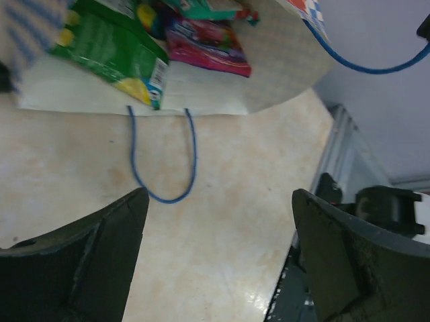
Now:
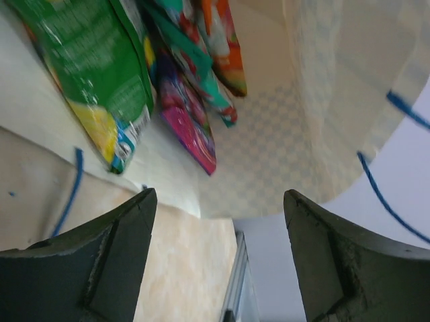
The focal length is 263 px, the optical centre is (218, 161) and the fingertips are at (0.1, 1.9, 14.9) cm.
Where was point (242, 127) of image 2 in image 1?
[265, 20]
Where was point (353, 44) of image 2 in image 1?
out of view
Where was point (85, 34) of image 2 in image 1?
[93, 46]
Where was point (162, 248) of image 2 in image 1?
[223, 142]
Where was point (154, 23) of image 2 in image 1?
out of view
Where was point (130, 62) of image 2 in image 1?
[129, 39]
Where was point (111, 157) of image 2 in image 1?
[149, 101]
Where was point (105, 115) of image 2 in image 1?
[132, 80]
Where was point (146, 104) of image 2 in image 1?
[157, 57]
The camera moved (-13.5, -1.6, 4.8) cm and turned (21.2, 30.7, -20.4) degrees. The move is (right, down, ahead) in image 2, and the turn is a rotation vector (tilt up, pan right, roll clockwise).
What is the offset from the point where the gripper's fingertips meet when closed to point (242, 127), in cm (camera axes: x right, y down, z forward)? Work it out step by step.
Match in image 1: (265, 20)
Lens distortion: small
Without the rotation = (265, 20) rotated by (-21.2, -30.7, 20.4) degrees = (150, 126)
Shift in x = 150 - 242 = -92 px
Pixels from centre = 150 - 218 = -68 px
Depth = (focal length * move right - pixels from centre * move ahead) / shift = (263 * (-13.5) - (-68) * 4.8) / (-92) = (-3550.5 - (-326.4)) / (-92) = -3224.1 / (-92) = 35.0 cm
Right of the camera = (x - centre x) * depth / focal length = (242 - 218) * 35.0 / 263 = 3.2 cm
Down from the camera = (y - centre y) * depth / focal length = (127 - 161) * 35.0 / 263 = -4.5 cm
From the fingertips = (right, down, depth) - fingertips = (3.2, -4.5, 35.0) - (0.1, 1.9, 14.9) = (3.1, -6.4, 20.1) cm
Would the fingertips close on that exact spot? no
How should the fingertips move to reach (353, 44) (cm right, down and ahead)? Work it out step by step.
Match in image 1: out of view, so can't triangulate
Depth by eye: about 13.4 cm
Right of the camera = (x - centre x) * depth / focal length = (353 - 218) * 13.4 / 263 = 6.9 cm
Down from the camera = (y - centre y) * depth / focal length = (44 - 161) * 13.4 / 263 = -6.0 cm
From the fingertips = (right, down, depth) - fingertips = (6.9, -6.0, 13.4) - (0.1, 1.9, 14.9) = (6.8, -7.9, -1.5) cm
Would the fingertips close on that exact spot? no
